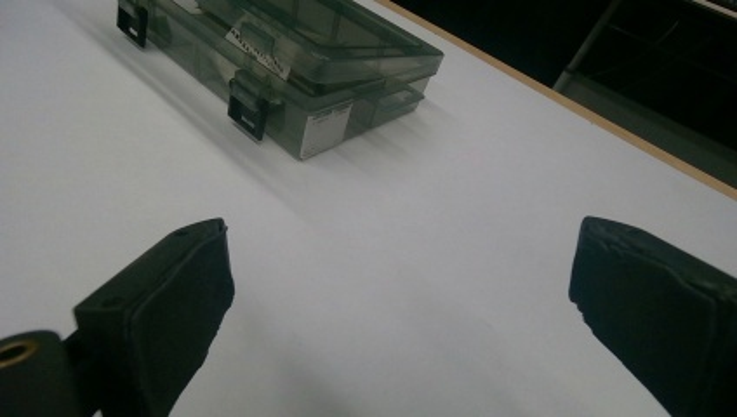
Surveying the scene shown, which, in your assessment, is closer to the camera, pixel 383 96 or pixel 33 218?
pixel 33 218

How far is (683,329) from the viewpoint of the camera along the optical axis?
0.06 meters

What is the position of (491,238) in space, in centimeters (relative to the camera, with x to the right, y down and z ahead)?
(7.1, 1.7, 21.7)

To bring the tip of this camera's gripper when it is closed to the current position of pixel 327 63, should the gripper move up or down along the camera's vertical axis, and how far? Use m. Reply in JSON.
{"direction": "up", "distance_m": 0.074}

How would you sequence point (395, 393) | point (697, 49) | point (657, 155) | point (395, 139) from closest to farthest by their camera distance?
point (395, 393)
point (395, 139)
point (657, 155)
point (697, 49)

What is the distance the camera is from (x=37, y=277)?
0.438ft

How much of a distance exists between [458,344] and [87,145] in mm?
198

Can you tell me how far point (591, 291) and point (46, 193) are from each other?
20.1cm

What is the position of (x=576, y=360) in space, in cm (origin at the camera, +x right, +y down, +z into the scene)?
(9.7, 7.1, 17.4)

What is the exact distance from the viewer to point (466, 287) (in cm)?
18.6

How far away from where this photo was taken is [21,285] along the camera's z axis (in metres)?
0.13

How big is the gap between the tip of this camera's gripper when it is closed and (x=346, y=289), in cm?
6.4

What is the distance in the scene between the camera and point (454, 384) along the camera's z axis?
0.15 m

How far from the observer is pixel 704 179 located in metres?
0.41

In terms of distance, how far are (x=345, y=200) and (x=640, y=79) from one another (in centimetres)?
180.3

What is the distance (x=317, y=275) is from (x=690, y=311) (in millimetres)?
130

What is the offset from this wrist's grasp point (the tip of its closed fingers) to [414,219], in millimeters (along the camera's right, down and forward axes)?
(17, 0, 98)

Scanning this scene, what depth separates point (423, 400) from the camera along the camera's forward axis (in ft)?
0.46

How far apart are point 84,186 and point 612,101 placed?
5.814ft

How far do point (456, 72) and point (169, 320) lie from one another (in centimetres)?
37.7

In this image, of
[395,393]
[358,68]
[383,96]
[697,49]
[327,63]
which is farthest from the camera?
[697,49]

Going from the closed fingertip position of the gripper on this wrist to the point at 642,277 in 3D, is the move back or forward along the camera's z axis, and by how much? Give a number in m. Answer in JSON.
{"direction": "back", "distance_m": 0.042}

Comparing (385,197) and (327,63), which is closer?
(327,63)

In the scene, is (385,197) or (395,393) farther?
(385,197)

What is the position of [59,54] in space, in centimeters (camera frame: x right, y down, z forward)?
(-18.6, -9.3, 22.7)

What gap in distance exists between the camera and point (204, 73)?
9.30 inches

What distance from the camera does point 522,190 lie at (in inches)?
10.32
